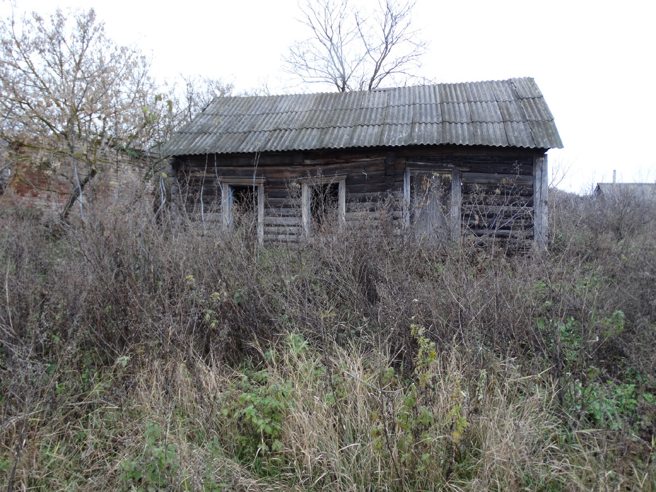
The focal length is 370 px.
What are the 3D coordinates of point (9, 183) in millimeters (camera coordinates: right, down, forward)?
(-7876, -1535, 9219)

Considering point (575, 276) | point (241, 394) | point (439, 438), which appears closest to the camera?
point (439, 438)

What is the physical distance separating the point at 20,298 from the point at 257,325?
2075mm

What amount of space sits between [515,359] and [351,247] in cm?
216

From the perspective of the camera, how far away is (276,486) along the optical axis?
2.24 meters

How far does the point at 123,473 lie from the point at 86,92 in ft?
32.0

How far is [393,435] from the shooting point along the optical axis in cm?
222

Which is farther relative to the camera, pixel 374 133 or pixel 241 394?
pixel 374 133

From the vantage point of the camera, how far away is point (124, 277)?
3.82m

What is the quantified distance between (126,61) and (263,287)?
9.96 m

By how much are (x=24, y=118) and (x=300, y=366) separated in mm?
9808

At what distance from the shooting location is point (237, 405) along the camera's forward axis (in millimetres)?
2656

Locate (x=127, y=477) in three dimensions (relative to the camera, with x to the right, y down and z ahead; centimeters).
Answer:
(-115, 132, 212)

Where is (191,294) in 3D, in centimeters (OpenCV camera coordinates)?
(-130, 46, 354)

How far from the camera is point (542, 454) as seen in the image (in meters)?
2.12

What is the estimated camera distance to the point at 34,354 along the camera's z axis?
2709 millimetres

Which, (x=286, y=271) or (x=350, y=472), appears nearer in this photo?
(x=350, y=472)

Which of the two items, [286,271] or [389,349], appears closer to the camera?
[389,349]

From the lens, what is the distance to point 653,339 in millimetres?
2934

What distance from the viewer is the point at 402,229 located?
5.17 m

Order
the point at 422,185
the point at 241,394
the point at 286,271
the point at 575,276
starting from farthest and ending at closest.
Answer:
the point at 422,185, the point at 286,271, the point at 575,276, the point at 241,394

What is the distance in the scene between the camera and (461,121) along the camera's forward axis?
755 cm

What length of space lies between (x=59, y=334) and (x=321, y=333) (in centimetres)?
220
